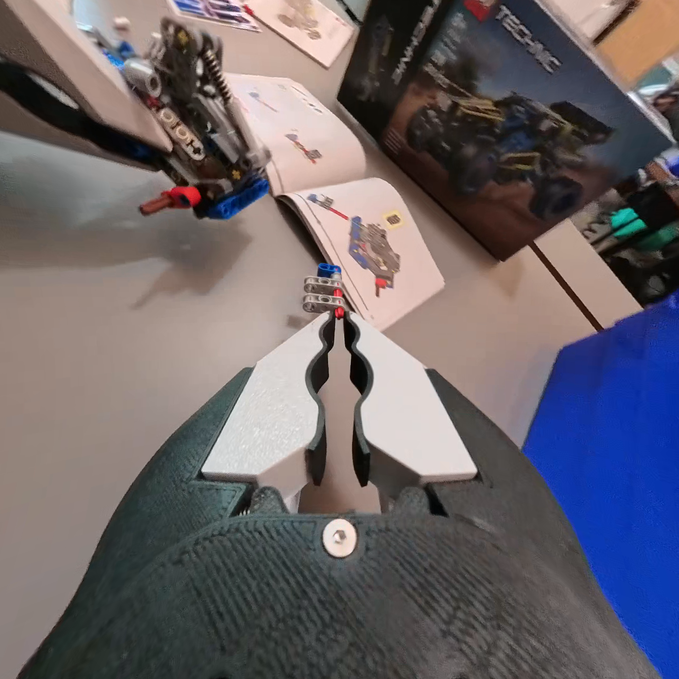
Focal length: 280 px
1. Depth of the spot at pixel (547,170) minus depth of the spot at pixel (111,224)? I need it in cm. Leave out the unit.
8.3
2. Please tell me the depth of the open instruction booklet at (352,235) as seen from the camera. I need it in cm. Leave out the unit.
22.0
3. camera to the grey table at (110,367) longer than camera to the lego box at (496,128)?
no
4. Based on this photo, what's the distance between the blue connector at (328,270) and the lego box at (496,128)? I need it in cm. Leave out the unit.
21.3
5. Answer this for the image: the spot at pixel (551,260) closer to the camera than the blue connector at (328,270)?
no
